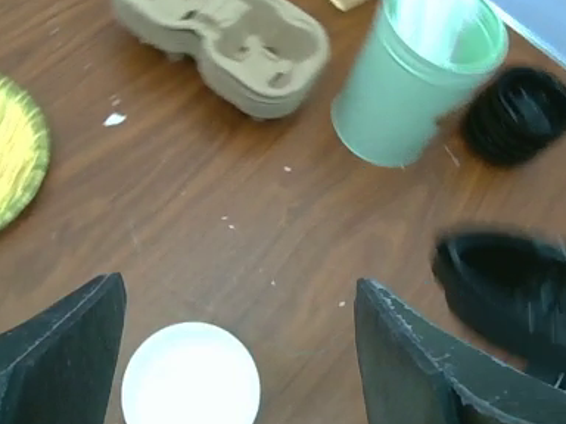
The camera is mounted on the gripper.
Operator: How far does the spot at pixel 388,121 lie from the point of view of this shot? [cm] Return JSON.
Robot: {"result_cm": 53.0}
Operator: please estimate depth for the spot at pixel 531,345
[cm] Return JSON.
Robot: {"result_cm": 18.2}
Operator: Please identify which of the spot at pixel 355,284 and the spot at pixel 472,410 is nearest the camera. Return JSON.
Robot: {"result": "spot at pixel 472,410"}
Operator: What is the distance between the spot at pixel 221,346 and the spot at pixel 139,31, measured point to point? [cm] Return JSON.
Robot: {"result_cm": 31.7}
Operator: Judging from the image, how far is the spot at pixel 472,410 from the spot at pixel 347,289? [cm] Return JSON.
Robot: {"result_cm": 45.7}
